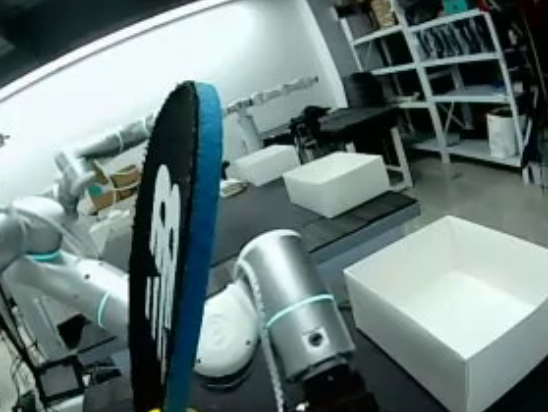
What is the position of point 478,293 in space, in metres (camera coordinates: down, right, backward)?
(0.168, 0.452, -0.805)

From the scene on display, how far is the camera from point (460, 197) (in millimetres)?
3232

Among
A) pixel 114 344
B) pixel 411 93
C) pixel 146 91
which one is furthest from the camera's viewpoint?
pixel 411 93

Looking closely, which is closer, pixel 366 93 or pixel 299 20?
pixel 366 93

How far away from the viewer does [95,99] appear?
428.9 centimetres

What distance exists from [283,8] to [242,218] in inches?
154.72

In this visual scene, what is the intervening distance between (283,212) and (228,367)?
1.35 m

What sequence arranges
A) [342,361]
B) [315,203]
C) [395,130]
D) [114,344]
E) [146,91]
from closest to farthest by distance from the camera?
[342,361]
[114,344]
[315,203]
[395,130]
[146,91]

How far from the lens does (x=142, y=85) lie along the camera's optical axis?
443.5 cm

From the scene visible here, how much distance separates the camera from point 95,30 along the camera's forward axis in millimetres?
4179

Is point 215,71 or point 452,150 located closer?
point 452,150

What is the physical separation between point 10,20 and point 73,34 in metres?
0.82

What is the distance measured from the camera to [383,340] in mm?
736

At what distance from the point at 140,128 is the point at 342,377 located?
133.9 cm

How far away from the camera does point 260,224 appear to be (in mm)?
1752

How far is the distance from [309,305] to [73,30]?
4805mm

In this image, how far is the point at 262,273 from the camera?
0.52 metres

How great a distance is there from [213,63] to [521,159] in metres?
3.44

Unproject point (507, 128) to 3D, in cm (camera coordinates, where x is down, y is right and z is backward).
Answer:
(-70.1, 201.5, -307.3)

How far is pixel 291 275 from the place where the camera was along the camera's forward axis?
20.14 inches

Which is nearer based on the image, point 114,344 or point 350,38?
point 114,344

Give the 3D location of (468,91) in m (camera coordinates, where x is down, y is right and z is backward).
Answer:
(-1.147, 1.947, -3.639)

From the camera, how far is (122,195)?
429.0 cm
